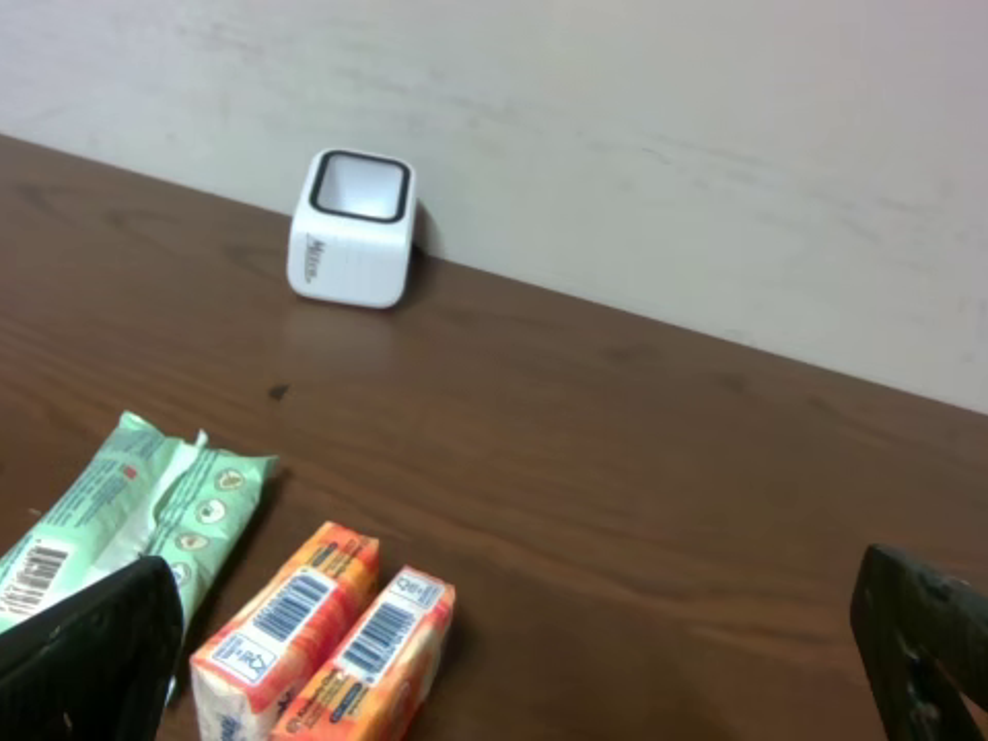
- Give the distance from the end effector fingertips to the green packet. Use centimetres.
- 23.9 centimeters
